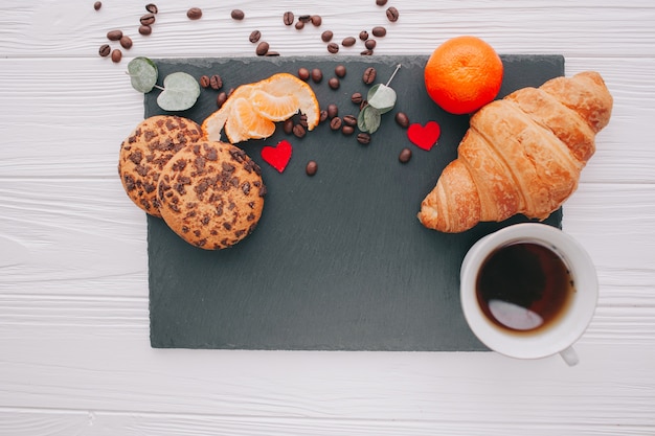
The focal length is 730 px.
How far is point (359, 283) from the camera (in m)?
0.55
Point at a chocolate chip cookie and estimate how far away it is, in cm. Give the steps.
Location: (211, 194)
Opposite edges: (180, 151), (243, 237)
Size in the image = sqrt((243 - 180)^2 + (237 - 151)^2) = 107 px
True size ≈ 7.5 cm
Distance from the camera = focal length * true size / size in the image = 730 * 7.5 / 107 = 51.2 cm
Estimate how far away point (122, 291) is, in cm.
57.7
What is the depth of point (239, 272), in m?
0.56
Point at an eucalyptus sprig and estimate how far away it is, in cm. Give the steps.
Location: (172, 87)
Opposite edges: (128, 67), (196, 100)
Size in the image = sqrt((196 - 128)^2 + (100 - 67)^2) = 76 px
True size ≈ 5.7 cm
Distance from the camera = focal length * true size / size in the image = 730 * 5.7 / 76 = 54.8 cm
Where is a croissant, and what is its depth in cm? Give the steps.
Location: (521, 155)
Opposite edges: (425, 226), (605, 86)
Size in the image = sqrt((605 - 425)^2 + (226 - 86)^2) = 228 px
True size ≈ 15.2 cm
Distance from the camera = focal length * true size / size in the image = 730 * 15.2 / 228 = 48.7 cm
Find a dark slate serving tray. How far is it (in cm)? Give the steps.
Location: (330, 228)
Opposite edges: (163, 347), (562, 62)
Size in the image = sqrt((562 - 163)^2 + (347 - 62)^2) = 490 px
True size ≈ 37.3 cm
Distance from the camera = focal length * true size / size in the image = 730 * 37.3 / 490 = 55.6 cm
